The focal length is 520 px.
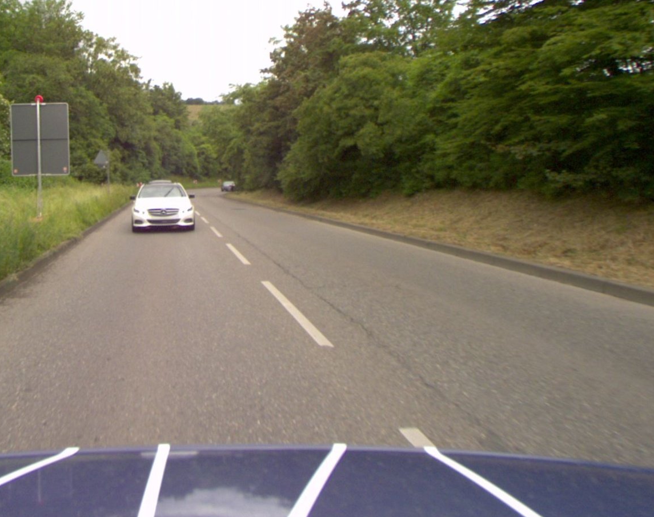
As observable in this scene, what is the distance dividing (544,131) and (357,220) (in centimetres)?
723

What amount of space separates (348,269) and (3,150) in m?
29.3

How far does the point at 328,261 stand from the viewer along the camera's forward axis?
10.5 meters

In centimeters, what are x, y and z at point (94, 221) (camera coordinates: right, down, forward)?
(-718, -100, 1506)

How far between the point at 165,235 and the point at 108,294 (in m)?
7.52

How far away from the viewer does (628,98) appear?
367 inches

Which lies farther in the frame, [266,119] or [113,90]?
[113,90]

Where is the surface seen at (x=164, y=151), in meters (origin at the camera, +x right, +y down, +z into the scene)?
(-22.25, -14.51, 68.19)

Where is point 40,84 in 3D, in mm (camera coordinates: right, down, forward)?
(-19987, -12072, 31909)

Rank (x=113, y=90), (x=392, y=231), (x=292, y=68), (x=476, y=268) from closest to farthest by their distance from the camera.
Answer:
(x=476, y=268), (x=392, y=231), (x=292, y=68), (x=113, y=90)

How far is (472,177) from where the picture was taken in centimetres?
1511

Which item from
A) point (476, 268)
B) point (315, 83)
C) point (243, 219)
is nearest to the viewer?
point (476, 268)

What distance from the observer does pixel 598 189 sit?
1065cm

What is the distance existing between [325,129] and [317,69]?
34.2 feet

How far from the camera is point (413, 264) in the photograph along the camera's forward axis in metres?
10.2

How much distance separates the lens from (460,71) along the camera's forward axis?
52.6 ft

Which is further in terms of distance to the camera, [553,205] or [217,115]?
[217,115]

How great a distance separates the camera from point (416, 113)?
17.5 m

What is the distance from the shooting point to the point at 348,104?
18.4m

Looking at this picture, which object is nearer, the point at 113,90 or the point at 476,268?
the point at 476,268

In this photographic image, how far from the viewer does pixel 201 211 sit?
25.4m

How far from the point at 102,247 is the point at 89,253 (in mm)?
1120

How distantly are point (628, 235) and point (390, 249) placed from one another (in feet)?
12.6
